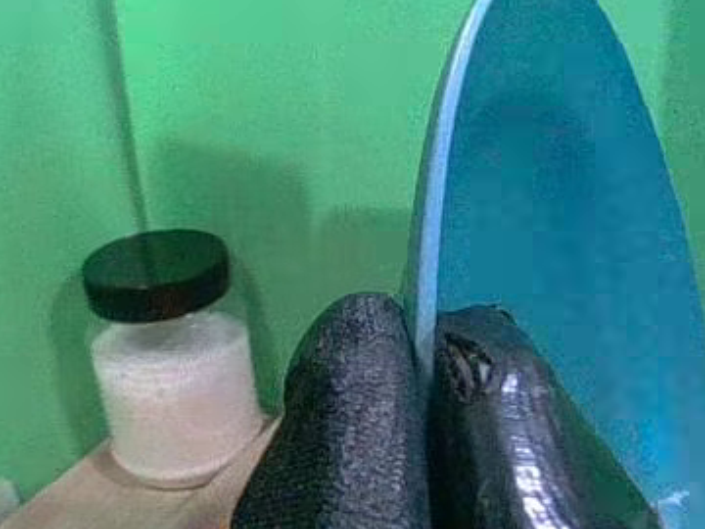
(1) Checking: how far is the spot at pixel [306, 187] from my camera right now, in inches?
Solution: 21.9 inches
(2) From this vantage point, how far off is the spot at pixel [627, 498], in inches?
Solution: 2.6 inches
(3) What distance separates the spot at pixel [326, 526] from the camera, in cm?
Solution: 6.1 centimetres
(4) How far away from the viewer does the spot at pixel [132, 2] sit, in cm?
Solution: 56.3 centimetres
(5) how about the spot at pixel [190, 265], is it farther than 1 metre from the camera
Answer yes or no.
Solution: no
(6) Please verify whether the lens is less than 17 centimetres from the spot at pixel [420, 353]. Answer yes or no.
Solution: yes
